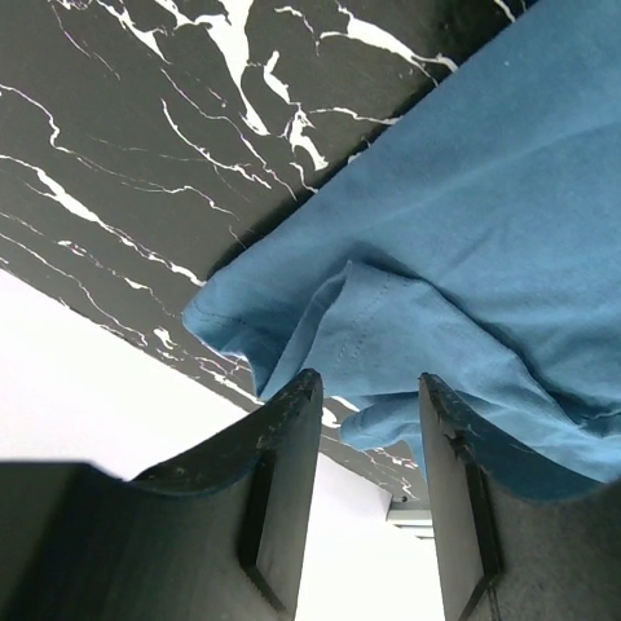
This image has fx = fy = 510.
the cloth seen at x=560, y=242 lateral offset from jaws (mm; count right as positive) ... +55
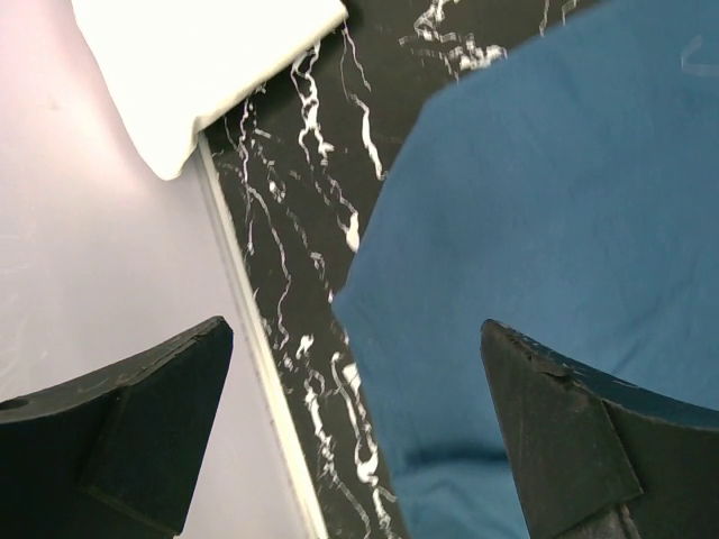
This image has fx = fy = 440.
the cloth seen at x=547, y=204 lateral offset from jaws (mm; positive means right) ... +114
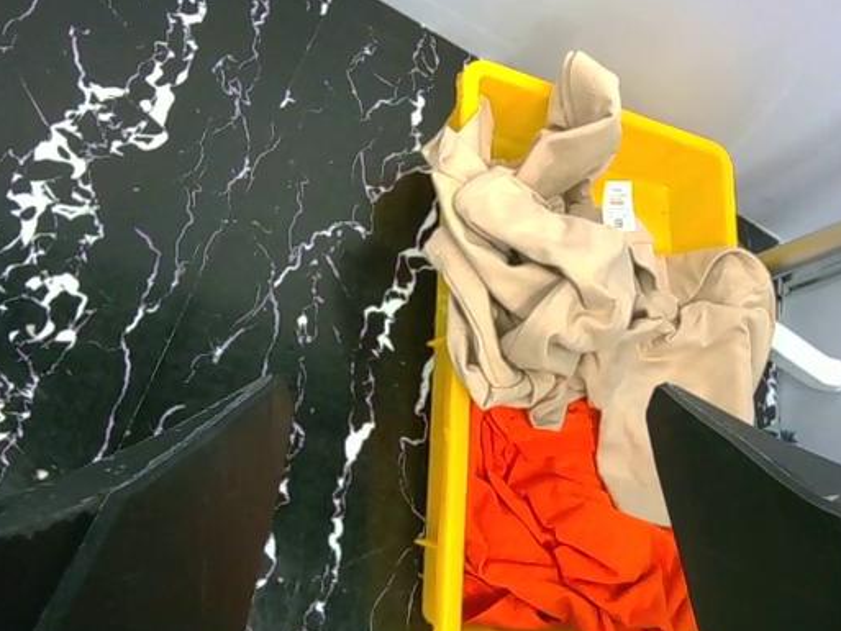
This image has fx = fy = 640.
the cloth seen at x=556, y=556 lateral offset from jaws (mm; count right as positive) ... +54
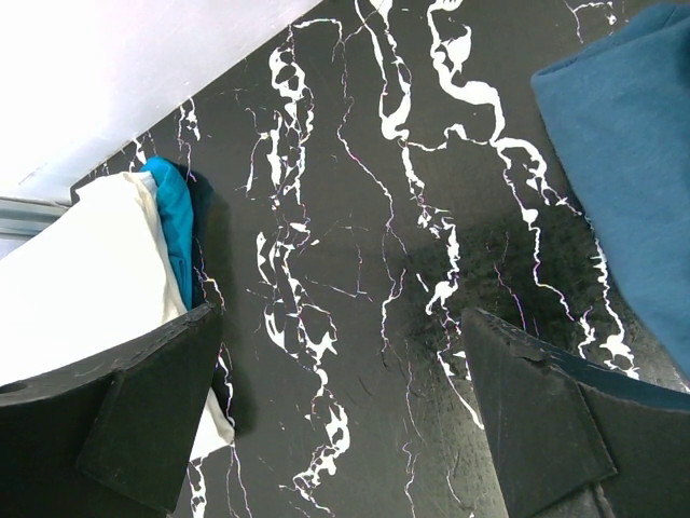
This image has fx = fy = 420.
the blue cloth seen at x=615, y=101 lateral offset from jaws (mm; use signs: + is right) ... +103
